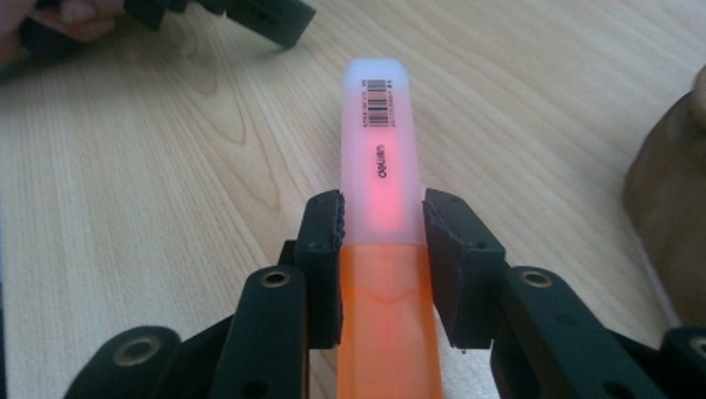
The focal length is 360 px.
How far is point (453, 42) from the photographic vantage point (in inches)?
7.56

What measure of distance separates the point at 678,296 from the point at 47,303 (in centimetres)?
20.6

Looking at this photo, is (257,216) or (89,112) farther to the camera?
(89,112)

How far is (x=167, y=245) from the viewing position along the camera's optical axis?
13.5 cm

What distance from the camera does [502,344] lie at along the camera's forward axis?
7.1cm

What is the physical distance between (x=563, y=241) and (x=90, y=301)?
16.7cm

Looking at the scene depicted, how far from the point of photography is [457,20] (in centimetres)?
20.3

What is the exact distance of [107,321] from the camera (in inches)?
4.76

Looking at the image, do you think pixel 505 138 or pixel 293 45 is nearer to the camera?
pixel 505 138

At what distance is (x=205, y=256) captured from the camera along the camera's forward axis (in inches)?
5.19

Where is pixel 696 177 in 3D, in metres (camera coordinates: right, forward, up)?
(0.100, 0.104, 0.006)

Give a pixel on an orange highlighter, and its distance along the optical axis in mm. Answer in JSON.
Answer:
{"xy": [382, 250], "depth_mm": 91}

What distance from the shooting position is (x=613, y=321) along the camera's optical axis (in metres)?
0.112

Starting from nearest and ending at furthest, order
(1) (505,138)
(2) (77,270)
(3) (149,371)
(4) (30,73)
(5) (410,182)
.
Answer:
(3) (149,371), (5) (410,182), (2) (77,270), (1) (505,138), (4) (30,73)

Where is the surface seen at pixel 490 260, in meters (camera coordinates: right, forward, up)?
(0.028, 0.072, -0.012)

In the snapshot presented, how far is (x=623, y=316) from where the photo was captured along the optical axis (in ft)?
0.368

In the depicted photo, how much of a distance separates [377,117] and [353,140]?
0.016 meters

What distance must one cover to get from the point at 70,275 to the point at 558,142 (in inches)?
7.77
